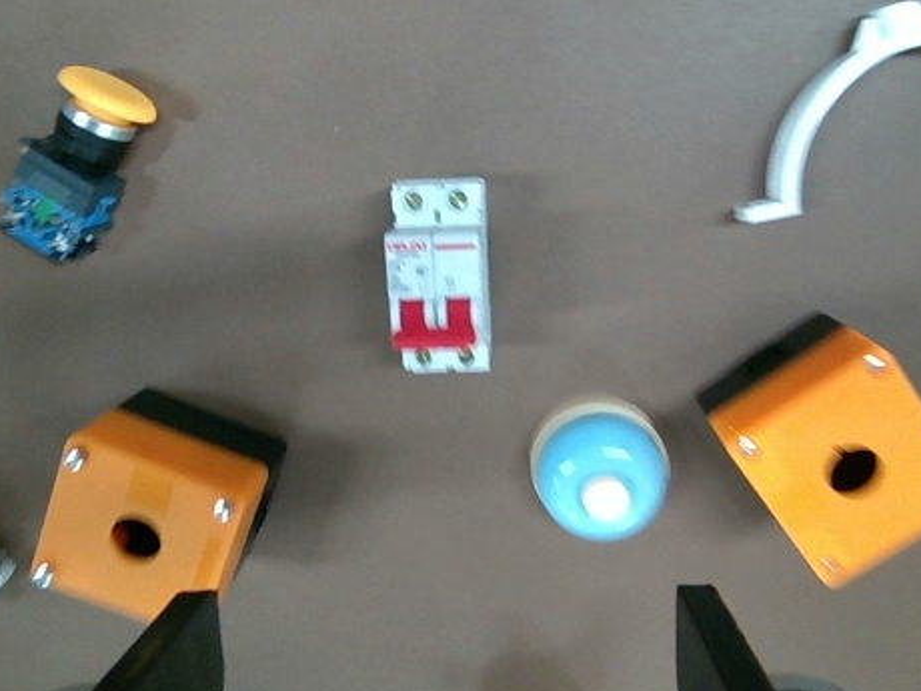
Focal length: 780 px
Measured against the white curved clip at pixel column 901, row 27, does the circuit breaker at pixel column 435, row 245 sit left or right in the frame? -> left
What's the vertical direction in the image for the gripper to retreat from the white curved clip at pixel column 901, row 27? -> down
